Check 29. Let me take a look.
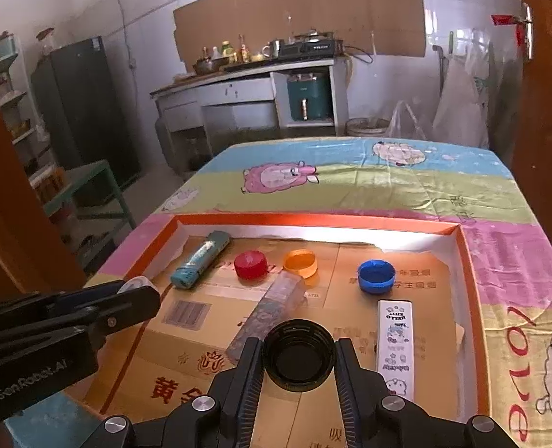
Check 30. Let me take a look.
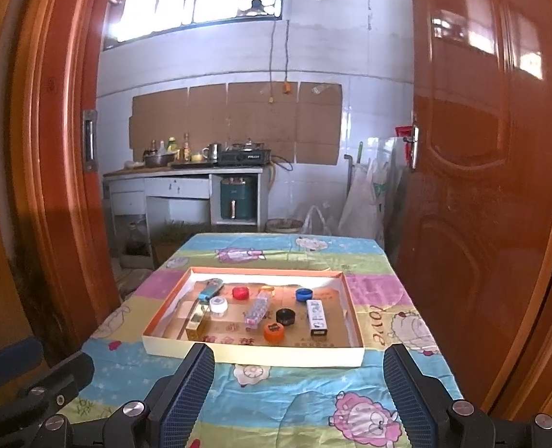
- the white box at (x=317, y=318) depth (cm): 43.3
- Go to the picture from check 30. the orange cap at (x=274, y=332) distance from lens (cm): 40.2
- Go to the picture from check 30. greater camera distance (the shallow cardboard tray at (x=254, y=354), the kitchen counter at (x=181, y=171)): kitchen counter
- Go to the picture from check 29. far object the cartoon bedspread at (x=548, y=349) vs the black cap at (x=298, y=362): cartoon bedspread
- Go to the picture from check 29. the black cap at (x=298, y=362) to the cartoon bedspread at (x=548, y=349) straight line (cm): 20.4
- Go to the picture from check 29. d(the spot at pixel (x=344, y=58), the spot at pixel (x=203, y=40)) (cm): 113.3
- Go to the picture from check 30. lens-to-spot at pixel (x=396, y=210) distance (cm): 175.9
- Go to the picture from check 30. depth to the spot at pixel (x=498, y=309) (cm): 52.6
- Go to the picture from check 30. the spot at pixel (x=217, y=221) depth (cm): 204.8
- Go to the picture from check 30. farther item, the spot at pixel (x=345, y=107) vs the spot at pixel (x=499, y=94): spot at pixel (x=345, y=107)
